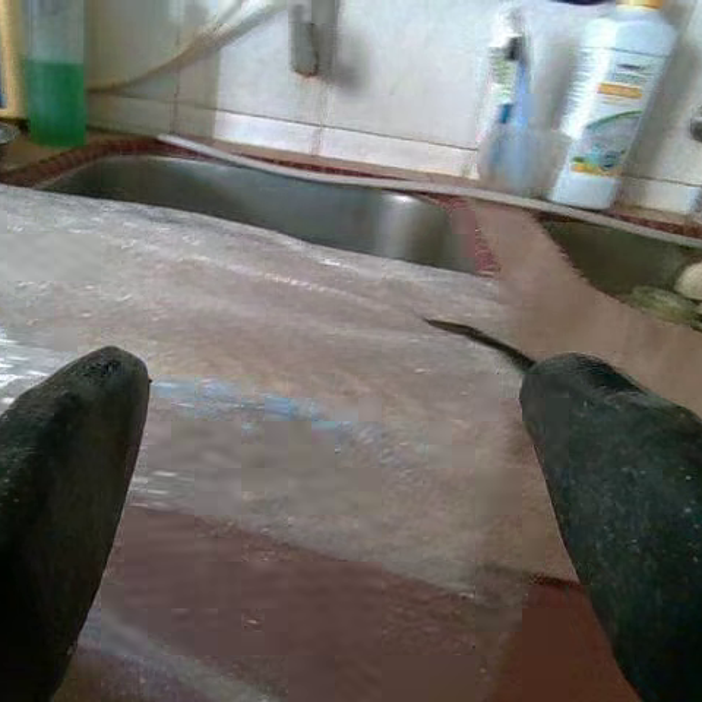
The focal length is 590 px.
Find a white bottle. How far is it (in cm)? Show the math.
Pixel: (628, 44)
Endpoints: (571, 90), (644, 111)
Size in pixels = √((644 - 571)² + (111 - 90)²) = 76 px
Real size ≈ 7.8 cm
Depth = focal length × real size / size in pixels = 590 × 7.8 / 76 = 60.6 cm
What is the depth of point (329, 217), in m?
0.705
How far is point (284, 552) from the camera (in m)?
0.252
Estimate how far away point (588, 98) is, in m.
0.627
